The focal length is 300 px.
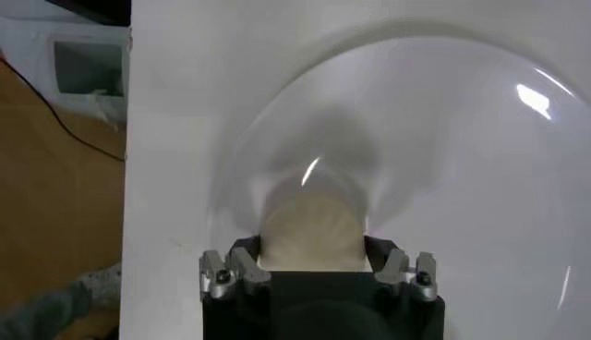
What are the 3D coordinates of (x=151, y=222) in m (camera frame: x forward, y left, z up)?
(0.246, 0.120, -0.042)

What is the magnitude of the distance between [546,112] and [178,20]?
0.293 meters

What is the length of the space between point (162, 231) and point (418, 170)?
21.3 cm

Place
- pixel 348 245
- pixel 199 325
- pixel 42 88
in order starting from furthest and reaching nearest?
pixel 42 88, pixel 199 325, pixel 348 245

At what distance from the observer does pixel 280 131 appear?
0.229m

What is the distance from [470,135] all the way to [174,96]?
0.776 ft

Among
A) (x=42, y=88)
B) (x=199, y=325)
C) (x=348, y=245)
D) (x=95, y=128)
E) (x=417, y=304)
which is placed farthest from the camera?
(x=95, y=128)

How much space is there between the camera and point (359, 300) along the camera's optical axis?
14.2cm

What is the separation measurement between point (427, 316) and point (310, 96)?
0.522ft

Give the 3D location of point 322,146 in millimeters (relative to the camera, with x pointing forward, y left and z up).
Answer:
(237, -19, 19)

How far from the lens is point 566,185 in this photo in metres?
0.235

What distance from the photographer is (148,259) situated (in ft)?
0.814

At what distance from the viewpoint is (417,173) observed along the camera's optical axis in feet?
0.787

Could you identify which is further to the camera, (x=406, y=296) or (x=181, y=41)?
(x=181, y=41)

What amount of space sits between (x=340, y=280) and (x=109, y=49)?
812mm

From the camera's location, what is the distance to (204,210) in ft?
0.806

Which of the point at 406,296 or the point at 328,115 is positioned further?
the point at 328,115

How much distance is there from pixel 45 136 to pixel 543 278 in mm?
1202

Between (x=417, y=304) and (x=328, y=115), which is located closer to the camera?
(x=417, y=304)

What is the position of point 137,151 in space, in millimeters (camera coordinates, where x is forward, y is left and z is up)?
(243, 131, 16)

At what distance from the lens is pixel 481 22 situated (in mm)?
234

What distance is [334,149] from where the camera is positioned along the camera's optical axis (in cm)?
23.8

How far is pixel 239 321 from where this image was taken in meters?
0.128
